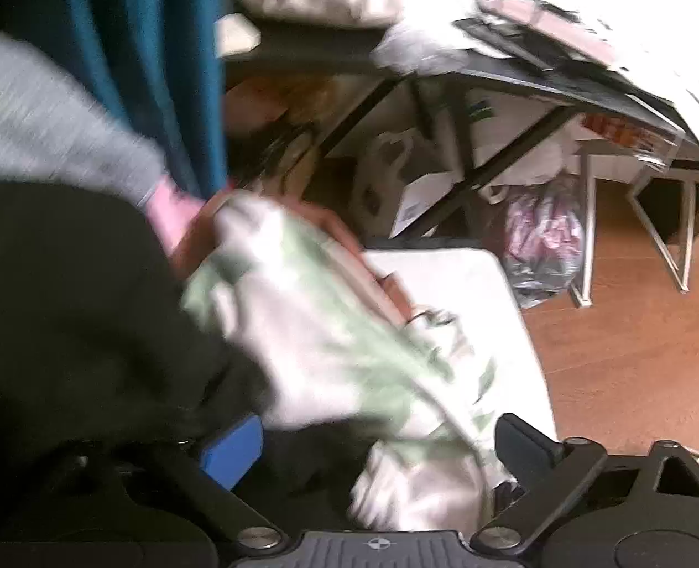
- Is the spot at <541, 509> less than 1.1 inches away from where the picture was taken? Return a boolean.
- false
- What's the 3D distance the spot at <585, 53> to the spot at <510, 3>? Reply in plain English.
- 7.4 inches
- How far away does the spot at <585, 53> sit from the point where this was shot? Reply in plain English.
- Depth: 19.6 inches.
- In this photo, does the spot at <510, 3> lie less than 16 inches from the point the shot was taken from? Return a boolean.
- false
